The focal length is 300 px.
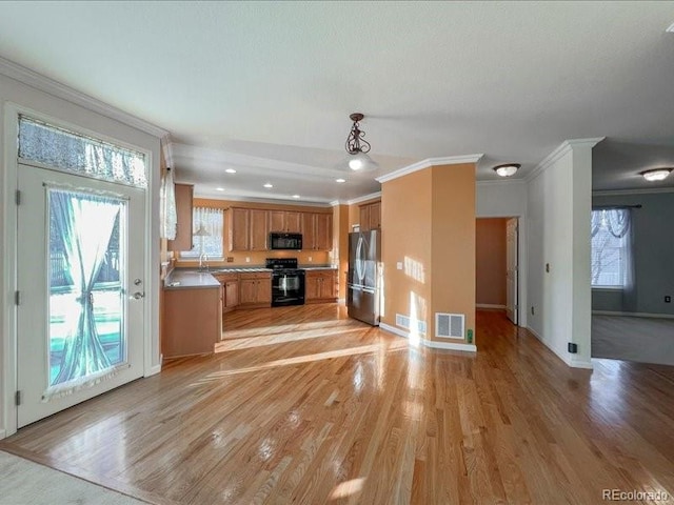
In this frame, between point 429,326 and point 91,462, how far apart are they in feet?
11.7

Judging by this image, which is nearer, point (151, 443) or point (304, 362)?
point (151, 443)

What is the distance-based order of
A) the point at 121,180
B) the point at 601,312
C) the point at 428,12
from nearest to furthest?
the point at 428,12, the point at 121,180, the point at 601,312

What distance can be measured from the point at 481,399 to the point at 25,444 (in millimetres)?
3430

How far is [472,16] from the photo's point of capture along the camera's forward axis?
5.10 feet

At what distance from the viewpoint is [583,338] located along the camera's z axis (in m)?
3.44

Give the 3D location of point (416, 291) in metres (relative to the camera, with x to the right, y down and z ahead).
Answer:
(1.14, 0.56, 4.36)

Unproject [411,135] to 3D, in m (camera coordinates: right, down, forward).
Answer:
(0.78, -1.23, 3.20)

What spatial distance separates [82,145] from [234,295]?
431 cm

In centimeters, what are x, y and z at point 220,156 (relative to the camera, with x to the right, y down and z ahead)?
(-157, -130, 411)

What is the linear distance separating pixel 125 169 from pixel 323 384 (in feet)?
9.29

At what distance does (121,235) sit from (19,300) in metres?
0.91

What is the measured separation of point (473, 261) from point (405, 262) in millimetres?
973

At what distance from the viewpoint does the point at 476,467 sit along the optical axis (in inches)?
72.1

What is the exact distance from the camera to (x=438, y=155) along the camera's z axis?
3.88 m

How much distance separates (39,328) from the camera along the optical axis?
2303 millimetres

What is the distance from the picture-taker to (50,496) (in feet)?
5.32

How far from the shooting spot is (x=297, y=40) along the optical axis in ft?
5.76

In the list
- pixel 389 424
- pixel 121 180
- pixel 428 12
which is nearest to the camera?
pixel 428 12

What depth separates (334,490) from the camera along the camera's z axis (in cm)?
165

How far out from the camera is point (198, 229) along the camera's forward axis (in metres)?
6.62

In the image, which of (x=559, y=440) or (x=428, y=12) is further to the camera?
(x=559, y=440)

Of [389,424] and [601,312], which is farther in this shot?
[601,312]
